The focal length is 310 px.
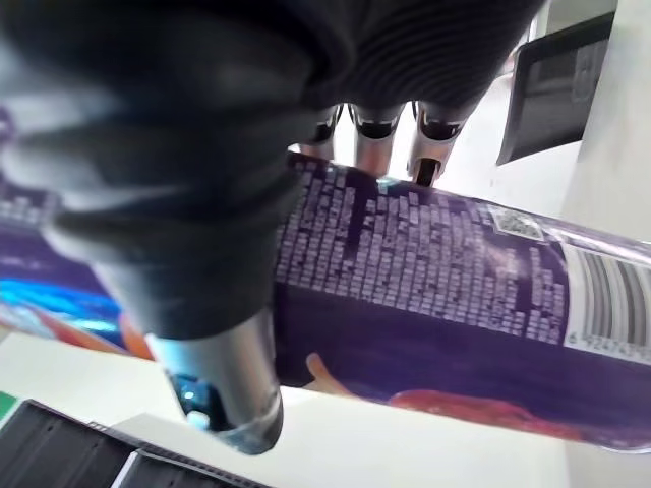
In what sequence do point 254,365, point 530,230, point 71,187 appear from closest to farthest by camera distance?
1. point 71,187
2. point 254,365
3. point 530,230

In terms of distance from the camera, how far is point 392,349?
0.268 feet

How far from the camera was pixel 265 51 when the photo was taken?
0.139ft

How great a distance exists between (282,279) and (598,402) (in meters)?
0.094

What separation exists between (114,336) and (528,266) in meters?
0.119

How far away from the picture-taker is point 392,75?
0.065 m

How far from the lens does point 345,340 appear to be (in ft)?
0.267

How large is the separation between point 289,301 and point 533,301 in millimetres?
66

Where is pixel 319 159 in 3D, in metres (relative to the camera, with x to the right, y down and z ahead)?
(0.001, -0.030, 0.096)

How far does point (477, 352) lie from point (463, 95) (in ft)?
0.217

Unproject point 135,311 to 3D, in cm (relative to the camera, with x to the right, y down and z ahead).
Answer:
(-3.6, 1.1, 6.1)

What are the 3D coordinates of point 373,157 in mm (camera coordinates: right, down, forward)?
(24, -42, 131)

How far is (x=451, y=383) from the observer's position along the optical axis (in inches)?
3.30

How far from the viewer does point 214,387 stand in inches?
2.75

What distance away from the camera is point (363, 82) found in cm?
6.7

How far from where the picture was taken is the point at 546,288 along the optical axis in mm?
86

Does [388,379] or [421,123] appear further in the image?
[421,123]

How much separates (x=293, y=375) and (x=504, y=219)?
79mm

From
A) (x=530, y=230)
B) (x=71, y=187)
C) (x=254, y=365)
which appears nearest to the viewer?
(x=71, y=187)

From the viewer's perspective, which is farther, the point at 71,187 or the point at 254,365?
the point at 254,365

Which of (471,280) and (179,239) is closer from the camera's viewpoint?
(179,239)

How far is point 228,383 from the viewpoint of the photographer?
0.070 metres

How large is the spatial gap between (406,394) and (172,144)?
0.082 m
